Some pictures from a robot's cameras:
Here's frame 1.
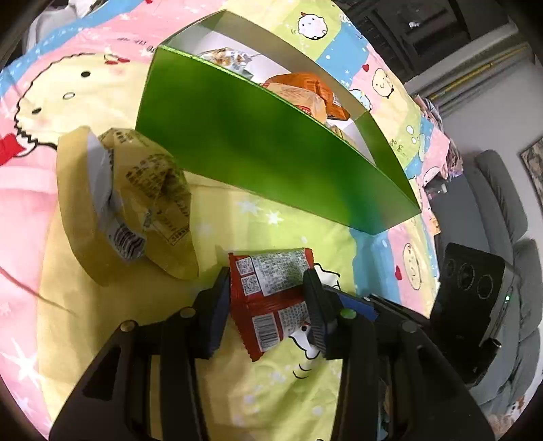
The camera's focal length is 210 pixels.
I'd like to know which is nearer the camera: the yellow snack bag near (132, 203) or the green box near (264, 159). yellow snack bag
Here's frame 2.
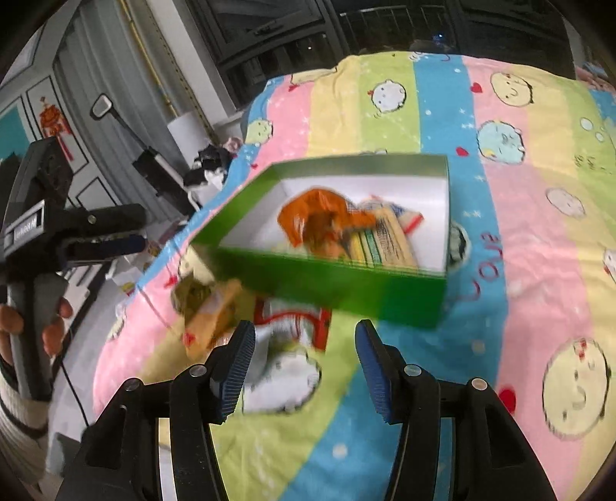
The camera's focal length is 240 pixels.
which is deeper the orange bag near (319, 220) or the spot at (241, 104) spot at (241, 104)
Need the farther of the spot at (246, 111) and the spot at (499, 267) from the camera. spot at (246, 111)
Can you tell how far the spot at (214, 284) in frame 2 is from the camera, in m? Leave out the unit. 0.303
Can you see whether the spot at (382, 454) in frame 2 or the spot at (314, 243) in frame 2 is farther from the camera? spot at (314, 243) in frame 2
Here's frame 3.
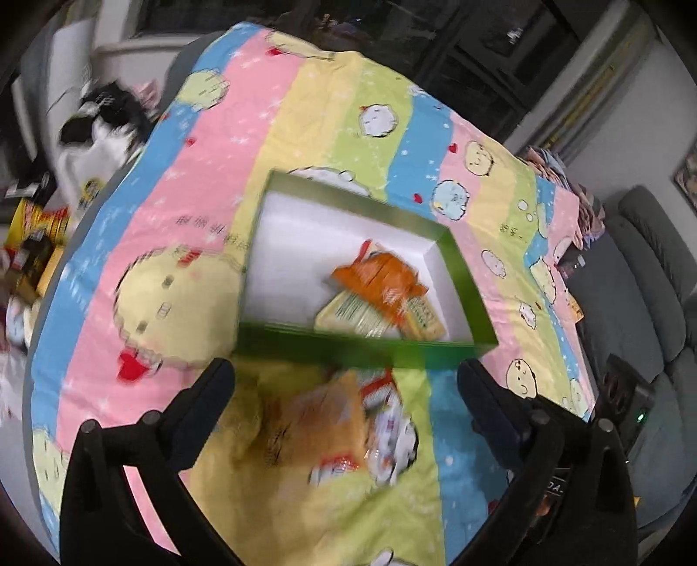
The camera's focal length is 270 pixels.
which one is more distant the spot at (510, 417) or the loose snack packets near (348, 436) loose snack packets near (348, 436)
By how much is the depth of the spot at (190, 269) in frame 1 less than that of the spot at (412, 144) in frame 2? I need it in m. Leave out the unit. 0.284
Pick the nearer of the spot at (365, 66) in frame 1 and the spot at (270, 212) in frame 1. spot at (270, 212) in frame 1
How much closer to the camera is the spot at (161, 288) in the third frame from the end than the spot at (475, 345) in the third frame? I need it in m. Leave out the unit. 0.154
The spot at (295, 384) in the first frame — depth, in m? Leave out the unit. 0.104
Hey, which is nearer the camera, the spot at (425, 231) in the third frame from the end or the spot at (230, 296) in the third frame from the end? spot at (230, 296) in the third frame from the end
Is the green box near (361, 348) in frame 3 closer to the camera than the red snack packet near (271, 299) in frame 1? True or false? false
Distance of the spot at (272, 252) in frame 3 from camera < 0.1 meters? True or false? false
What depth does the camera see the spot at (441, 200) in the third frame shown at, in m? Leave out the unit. 0.550
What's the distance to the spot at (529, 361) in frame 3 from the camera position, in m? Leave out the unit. 0.398
